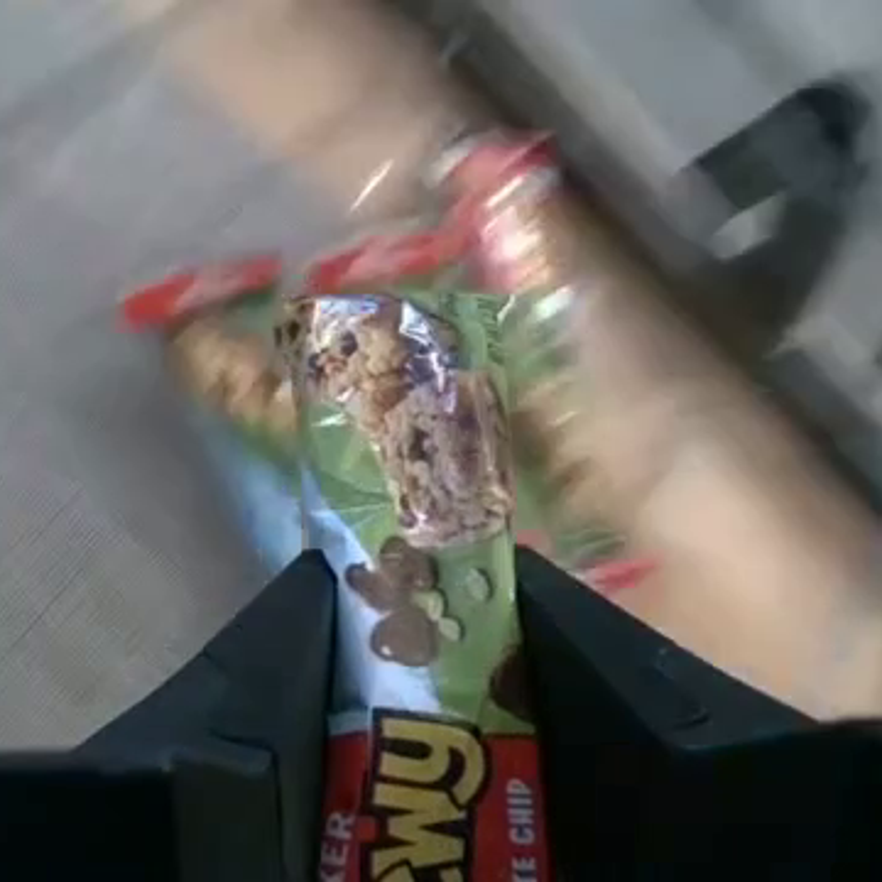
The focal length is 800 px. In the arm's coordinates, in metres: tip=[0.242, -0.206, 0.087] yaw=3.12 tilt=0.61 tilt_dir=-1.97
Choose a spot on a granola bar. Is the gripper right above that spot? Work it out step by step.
Granola bar: at (400, 454)
Spot straight below the gripper: (411, 577)
Error right in the picture ≈ -0.008 m
Error up in the picture ≈ 0.014 m
Picture right, in the arm's axes = (cos(yaw), sin(yaw)) = (cos(3.12), sin(3.12)) = (-1.000, 0.022)
Picture up, in the arm's axes = (-sin(yaw), cos(yaw)) = (-0.022, -1.000)
Move = error right × picture right + error up × picture up = -0.008 × (-1.000, 0.022) + 0.014 × (-0.022, -1.000) = (0.008, -0.014) m
Target = tip + move = (0.242, -0.206) + (0.008, -0.014) = (0.250, -0.220) m
Distance to move = √(0.008² + (-0.014)²) = 0.016 m
Lined up (within 0.02 m)? 0.016 < 0.02, so yes
